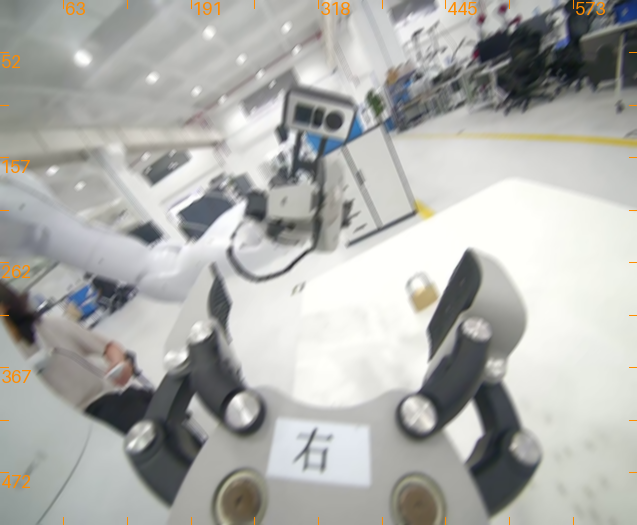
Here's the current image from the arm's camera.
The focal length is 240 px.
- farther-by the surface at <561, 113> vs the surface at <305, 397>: 2.21 m.
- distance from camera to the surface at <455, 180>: 2.53 m.
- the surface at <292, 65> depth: 5.74 m.
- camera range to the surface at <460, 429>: 0.23 m.
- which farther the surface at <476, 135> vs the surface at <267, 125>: The surface at <267, 125>.
